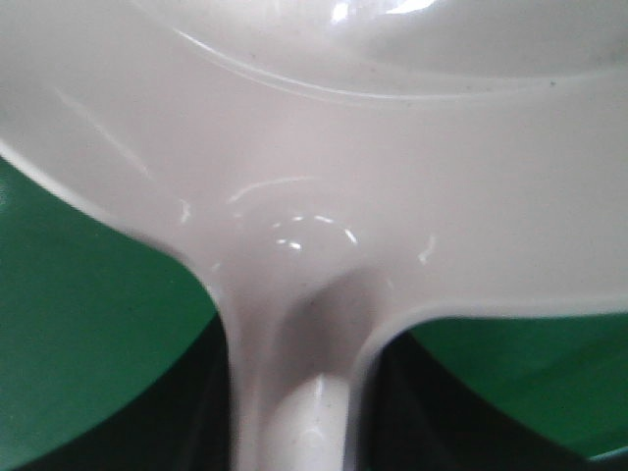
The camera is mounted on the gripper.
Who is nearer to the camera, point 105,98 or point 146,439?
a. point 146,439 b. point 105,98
a
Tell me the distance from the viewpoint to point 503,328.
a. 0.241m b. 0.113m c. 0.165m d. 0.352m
c
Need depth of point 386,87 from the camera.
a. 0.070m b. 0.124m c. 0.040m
b
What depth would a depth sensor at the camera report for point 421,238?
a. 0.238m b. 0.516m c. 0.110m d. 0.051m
c
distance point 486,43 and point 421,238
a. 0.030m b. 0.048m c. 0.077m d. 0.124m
b
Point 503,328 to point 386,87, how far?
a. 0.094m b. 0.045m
a
